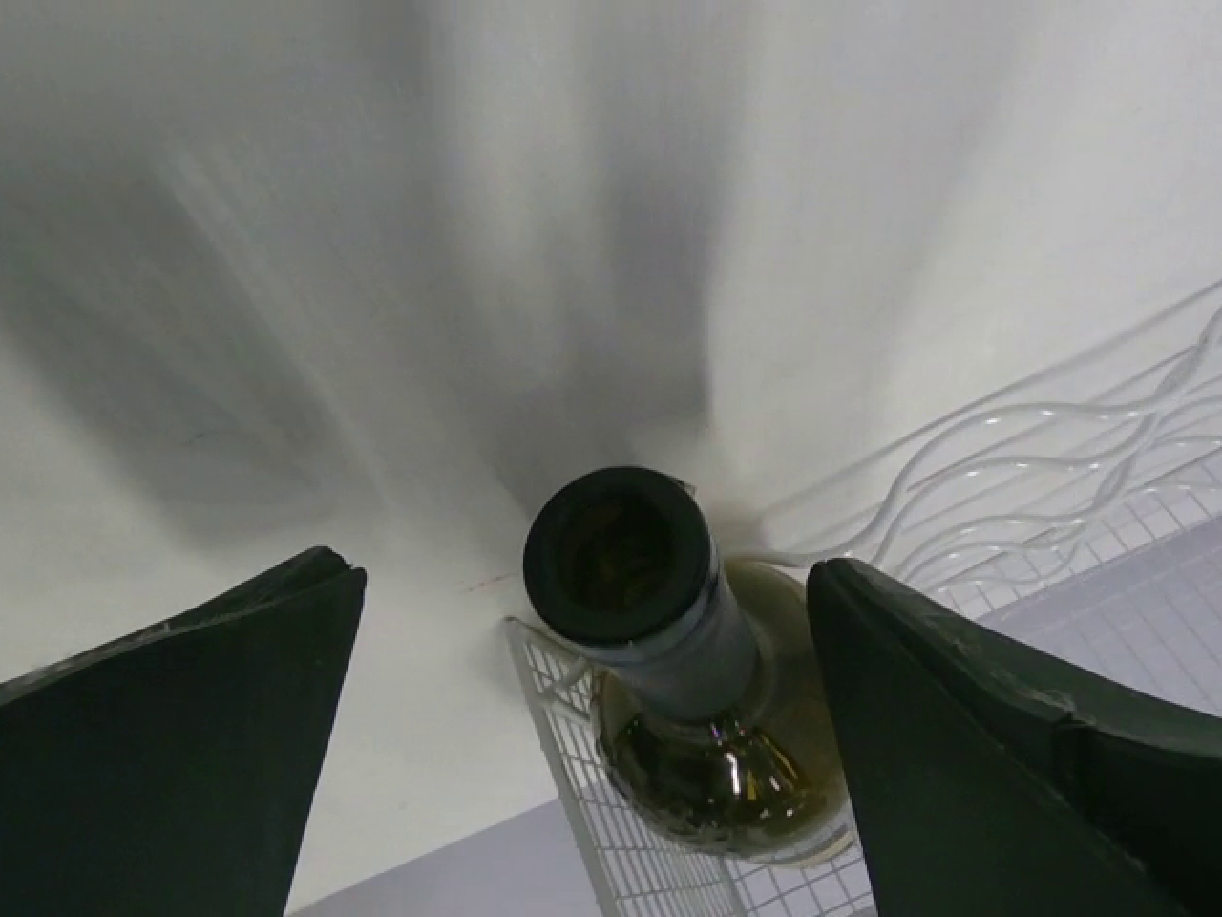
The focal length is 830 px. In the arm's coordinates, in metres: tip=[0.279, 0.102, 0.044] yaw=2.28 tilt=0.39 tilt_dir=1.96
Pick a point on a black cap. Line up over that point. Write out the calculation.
Black cap: at (621, 545)
Going straight down, the gripper lands at: (581, 555)
Offset right in the picture ~ 0.004 m
Offset up in the picture ~ 0.018 m
Picture right, in the arm's axes = (cos(yaw), sin(yaw)) = (cos(2.28), sin(2.28)) = (-0.651, 0.759)
Picture up, in the arm's axes = (-sin(yaw), cos(yaw)) = (-0.759, -0.651)
Move = offset right * picture right + offset up * picture up = 0.004 * (-0.651, 0.759) + 0.018 * (-0.759, -0.651) = (-0.016, -0.009) m
Goal = tip + move = (0.279, 0.102) + (-0.016, -0.009) = (0.263, 0.093) m
Length of the move = sqrt((-0.016)**2 + (-0.009)**2) = 0.018 m
Lined up already (within 0.02 m)? 0.018 < 0.02, so yes
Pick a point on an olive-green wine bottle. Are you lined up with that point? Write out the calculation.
Olive-green wine bottle: at (688, 625)
Going straight down, the gripper lands at: (581, 555)
Offset right in the picture ~ 0.008 m
Offset up in the picture ~ 0.020 m (measured in the arm's xy plane; from this camera angle, the point appears below the landing spot)
Picture right, in the arm's axes = (cos(yaw), sin(yaw)) = (cos(2.28), sin(2.28)) = (-0.651, 0.759)
Picture up, in the arm's axes = (-sin(yaw), cos(yaw)) = (-0.759, -0.651)
Move = offset right * picture right + offset up * picture up = 0.008 * (-0.651, 0.759) + 0.020 * (-0.759, -0.651) = (-0.020, -0.007) m
Goal = tip + move = (0.279, 0.102) + (-0.020, -0.007) = (0.259, 0.095) m
Length of the move = sqrt((-0.020)**2 + (-0.007)**2) = 0.021 m
Lined up (within 0.02 m)? 0.021 >= 0.02, so no
